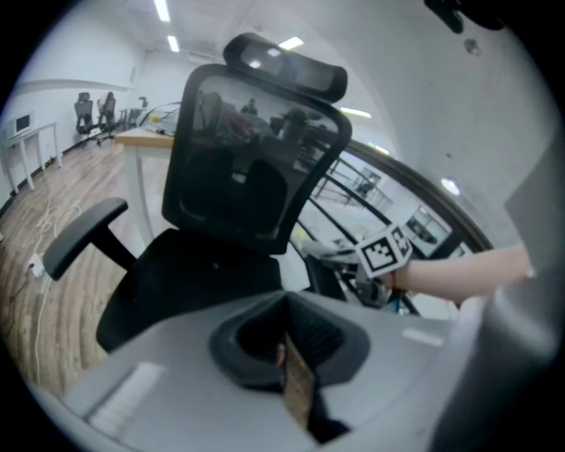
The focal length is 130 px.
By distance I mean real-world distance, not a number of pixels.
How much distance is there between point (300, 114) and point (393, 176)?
0.430 m

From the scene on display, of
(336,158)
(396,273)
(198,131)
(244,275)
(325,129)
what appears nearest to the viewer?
(396,273)

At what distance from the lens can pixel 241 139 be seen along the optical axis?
1.025 feet

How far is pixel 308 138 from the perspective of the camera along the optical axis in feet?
1.098

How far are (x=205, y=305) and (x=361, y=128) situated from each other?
5.648 meters

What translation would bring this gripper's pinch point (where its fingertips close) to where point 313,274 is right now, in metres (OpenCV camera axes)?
(0.066, 0.063, 0.193)

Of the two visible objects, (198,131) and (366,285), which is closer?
(366,285)

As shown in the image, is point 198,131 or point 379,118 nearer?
point 198,131

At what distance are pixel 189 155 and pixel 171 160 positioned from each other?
2.30 inches

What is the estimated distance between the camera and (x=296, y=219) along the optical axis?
42.7 centimetres

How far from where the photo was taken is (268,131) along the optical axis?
0.315 meters

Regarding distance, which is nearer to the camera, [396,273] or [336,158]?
[396,273]

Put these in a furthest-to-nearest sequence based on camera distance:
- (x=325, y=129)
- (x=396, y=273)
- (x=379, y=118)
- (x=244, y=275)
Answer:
(x=379, y=118) > (x=244, y=275) > (x=325, y=129) > (x=396, y=273)

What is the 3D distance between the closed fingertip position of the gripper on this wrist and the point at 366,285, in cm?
21.3

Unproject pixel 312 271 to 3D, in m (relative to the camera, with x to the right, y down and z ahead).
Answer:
(0.073, 0.110, 0.309)

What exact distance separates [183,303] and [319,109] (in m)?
0.650

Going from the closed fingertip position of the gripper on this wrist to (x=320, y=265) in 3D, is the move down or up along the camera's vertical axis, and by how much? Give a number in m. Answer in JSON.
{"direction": "down", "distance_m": 0.047}

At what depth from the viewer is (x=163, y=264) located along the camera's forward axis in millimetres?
309

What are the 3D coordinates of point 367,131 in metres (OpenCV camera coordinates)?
(2.858, -3.223, 3.433)

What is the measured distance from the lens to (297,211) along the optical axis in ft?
1.364

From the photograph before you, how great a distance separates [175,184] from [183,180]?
0.031 m

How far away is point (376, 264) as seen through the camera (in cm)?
19.2

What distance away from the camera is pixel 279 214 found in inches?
16.51

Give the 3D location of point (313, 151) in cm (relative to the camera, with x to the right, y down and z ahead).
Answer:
(9.1, -22.1, 35.2)

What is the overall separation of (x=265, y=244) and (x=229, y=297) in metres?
0.210

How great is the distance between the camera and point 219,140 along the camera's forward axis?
0.303m

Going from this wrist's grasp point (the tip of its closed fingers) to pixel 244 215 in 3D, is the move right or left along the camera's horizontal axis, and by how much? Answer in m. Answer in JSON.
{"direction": "left", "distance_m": 0.128}
